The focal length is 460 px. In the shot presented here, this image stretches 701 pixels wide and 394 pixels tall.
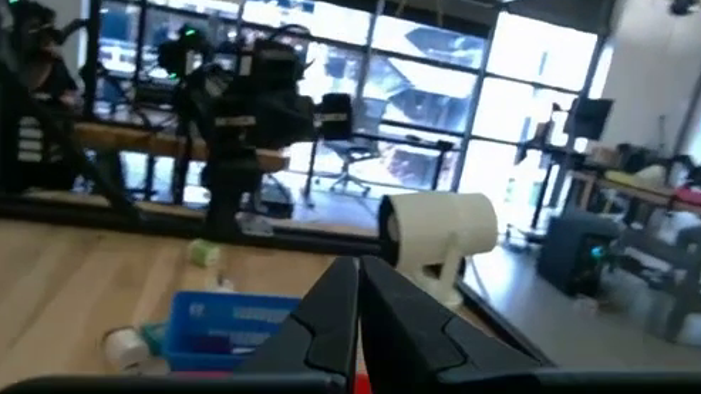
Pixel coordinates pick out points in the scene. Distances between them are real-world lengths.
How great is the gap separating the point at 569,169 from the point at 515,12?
1.62 meters

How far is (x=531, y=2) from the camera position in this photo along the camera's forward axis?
4384 mm

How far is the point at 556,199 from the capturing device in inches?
152.01

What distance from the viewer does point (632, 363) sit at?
2.46m

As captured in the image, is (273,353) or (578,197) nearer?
(273,353)

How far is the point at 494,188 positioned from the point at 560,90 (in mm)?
1127

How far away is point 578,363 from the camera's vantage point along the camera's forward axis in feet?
7.66

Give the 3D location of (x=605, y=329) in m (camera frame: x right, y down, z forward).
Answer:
(1.502, 0.785, 2.820)

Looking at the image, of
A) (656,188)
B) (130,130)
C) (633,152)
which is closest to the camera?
(130,130)

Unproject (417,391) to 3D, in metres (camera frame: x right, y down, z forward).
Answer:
(0.010, 0.028, 0.067)

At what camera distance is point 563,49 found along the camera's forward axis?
14.692 ft

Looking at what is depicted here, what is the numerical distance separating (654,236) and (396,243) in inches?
123.28

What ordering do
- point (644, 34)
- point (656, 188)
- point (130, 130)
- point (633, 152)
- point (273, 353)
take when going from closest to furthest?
point (273, 353), point (130, 130), point (656, 188), point (633, 152), point (644, 34)

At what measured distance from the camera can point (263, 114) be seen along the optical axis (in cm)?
55.9

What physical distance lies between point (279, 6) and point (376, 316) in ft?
14.06

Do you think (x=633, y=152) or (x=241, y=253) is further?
(x=633, y=152)

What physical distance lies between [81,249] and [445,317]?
659 mm

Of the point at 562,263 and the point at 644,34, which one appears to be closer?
the point at 562,263

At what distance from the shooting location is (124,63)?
3.29m

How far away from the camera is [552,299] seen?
3.11 meters

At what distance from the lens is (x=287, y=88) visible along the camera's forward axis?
0.58m

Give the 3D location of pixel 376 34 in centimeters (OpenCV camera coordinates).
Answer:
(22.3, -145.6, 421.1)

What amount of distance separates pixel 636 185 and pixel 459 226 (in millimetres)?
3142
